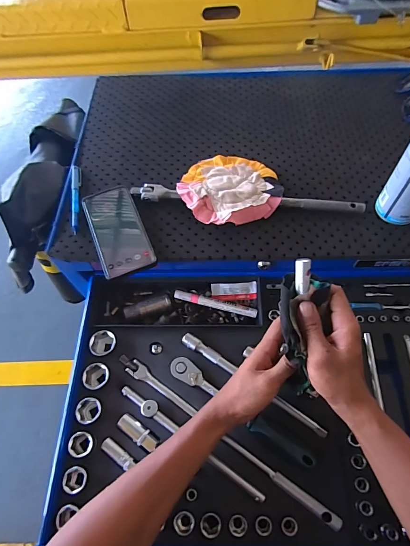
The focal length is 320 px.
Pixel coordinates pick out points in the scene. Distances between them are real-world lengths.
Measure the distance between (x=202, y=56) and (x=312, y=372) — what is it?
2.625 ft

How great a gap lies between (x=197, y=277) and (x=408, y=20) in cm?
70.7

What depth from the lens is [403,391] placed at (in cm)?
44.8

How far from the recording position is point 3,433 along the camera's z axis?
1207 millimetres

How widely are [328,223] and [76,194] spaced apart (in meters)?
0.415

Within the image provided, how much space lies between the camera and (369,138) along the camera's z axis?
581 millimetres

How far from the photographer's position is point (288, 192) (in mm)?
535

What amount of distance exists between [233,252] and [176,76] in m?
0.424

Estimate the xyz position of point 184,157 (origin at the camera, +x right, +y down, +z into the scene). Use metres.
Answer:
(-0.034, -0.201, 0.588)

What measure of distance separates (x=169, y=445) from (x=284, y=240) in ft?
1.067

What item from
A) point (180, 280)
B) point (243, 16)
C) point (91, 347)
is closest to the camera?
point (91, 347)

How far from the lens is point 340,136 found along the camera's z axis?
1.908 ft

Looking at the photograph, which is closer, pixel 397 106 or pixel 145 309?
pixel 145 309

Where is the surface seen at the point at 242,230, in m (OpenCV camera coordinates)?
(0.059, -0.063, 0.504)

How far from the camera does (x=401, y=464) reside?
1.046ft

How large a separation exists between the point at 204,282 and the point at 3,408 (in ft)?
3.859

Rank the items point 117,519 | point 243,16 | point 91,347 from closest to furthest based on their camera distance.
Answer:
point 117,519
point 91,347
point 243,16

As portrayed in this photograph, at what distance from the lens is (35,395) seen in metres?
1.276

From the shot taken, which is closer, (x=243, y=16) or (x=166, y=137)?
(x=166, y=137)

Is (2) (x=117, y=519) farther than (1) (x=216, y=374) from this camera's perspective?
No

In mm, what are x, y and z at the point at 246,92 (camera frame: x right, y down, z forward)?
(83, -354, 663)

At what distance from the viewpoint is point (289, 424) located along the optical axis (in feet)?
1.427

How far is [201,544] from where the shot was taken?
0.358 meters
